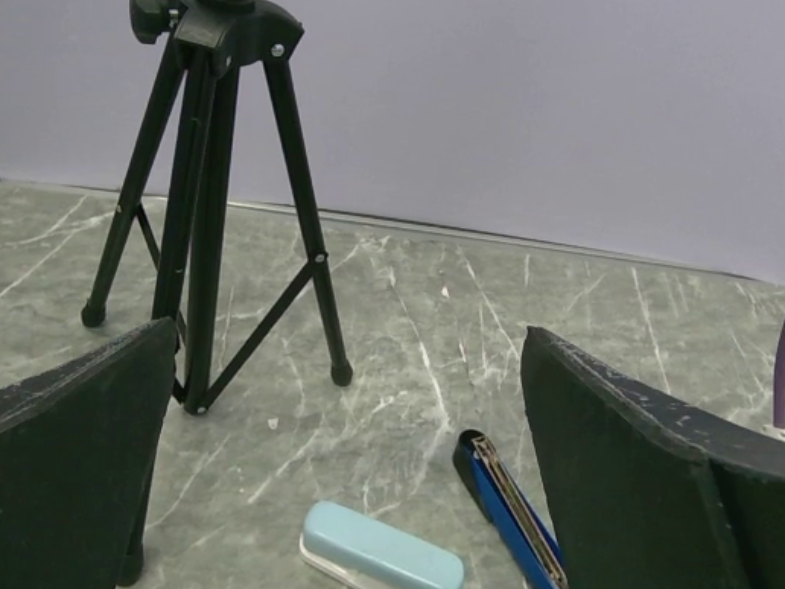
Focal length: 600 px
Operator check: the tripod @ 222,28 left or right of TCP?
Left.
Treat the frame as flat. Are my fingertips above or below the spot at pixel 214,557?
Above.
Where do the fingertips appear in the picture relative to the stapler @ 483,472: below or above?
Above.
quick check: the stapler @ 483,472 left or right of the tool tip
Right.
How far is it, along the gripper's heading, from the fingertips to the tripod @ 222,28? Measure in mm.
158 mm.
